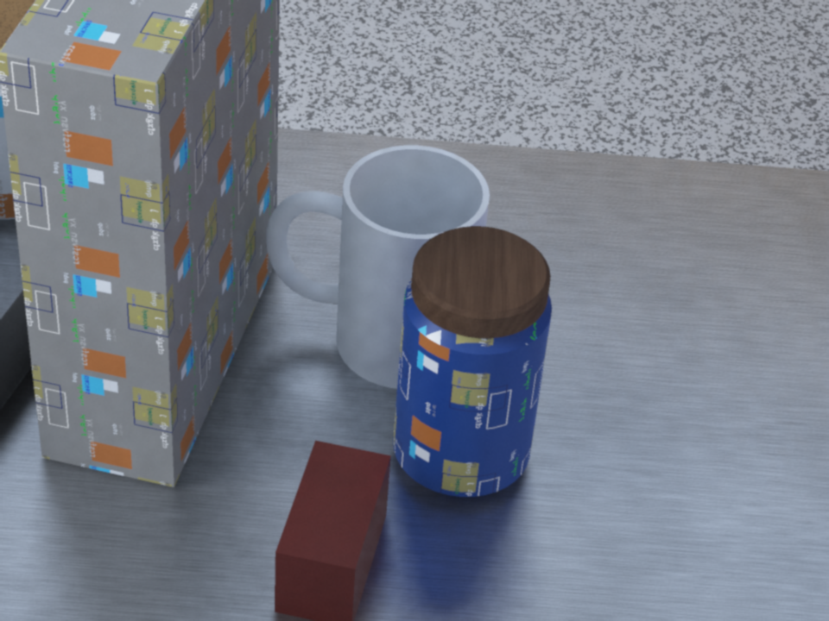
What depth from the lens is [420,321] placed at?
0.794 m

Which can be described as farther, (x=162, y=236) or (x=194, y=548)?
(x=194, y=548)

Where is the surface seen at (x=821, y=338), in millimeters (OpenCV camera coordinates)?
(204, 14, 945)

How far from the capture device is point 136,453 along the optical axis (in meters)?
0.837

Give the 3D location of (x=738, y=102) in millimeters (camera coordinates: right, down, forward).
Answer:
(362, -233, 2103)

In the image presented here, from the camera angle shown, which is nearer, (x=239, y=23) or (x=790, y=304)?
(x=239, y=23)

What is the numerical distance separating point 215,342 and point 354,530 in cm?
13.2

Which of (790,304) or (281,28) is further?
(281,28)

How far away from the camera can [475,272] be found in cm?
79.2

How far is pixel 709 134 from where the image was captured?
2056mm

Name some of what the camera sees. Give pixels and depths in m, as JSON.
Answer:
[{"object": "mug", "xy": [376, 252], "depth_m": 0.848}, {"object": "block", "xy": [332, 533], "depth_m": 0.782}]

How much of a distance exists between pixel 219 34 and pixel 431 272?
0.132 m

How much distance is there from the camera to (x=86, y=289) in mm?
775

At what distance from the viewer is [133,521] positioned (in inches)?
32.75

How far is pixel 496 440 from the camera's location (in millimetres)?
824

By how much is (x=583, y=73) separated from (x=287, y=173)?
1156mm

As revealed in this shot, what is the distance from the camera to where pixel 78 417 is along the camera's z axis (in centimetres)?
83.0

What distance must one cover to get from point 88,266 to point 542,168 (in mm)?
340
